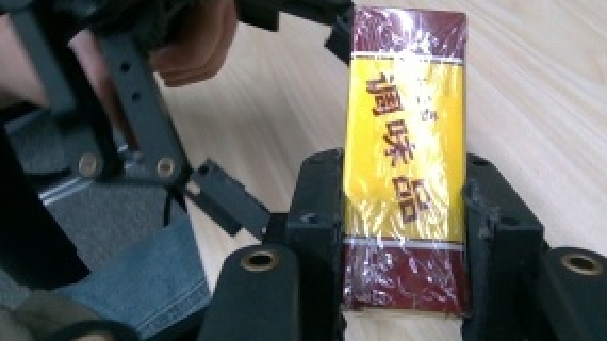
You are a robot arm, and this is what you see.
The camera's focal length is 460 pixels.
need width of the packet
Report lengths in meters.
approximately 0.024 m

